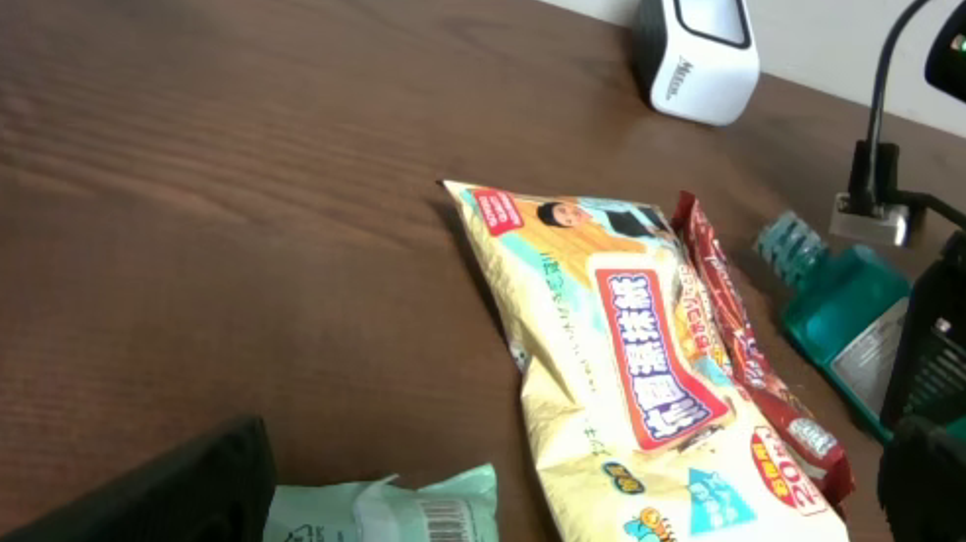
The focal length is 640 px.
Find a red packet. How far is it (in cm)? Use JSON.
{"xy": [811, 442], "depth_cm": 27.9}
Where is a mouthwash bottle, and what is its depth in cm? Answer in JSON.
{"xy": [851, 301], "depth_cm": 34.3}
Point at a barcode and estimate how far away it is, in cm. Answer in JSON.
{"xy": [448, 527], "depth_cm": 20.4}
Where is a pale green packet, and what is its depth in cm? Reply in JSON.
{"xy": [348, 531], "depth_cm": 19.0}
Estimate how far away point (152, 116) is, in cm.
30.7
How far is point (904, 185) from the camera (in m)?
0.588
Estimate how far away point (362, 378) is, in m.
0.253
